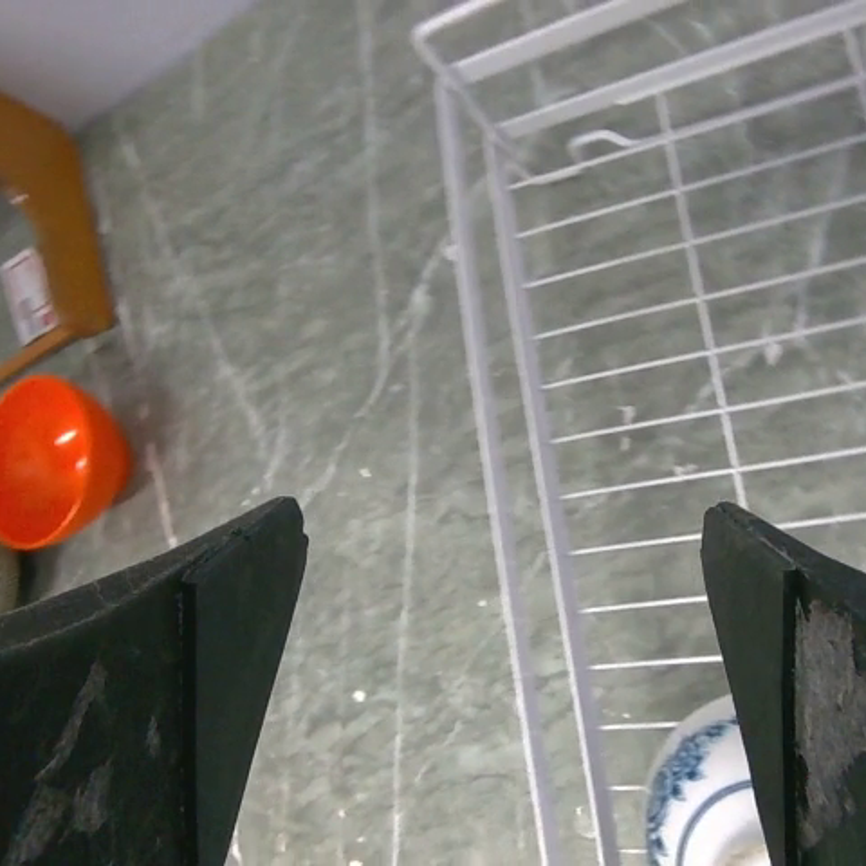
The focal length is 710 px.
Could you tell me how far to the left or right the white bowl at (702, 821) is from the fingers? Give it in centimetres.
7 cm right
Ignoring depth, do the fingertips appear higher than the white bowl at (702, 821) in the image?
yes
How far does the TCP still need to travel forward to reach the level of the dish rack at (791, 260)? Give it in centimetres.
20 cm
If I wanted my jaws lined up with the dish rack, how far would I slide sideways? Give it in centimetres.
13 cm right
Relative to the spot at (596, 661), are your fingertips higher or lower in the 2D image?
higher
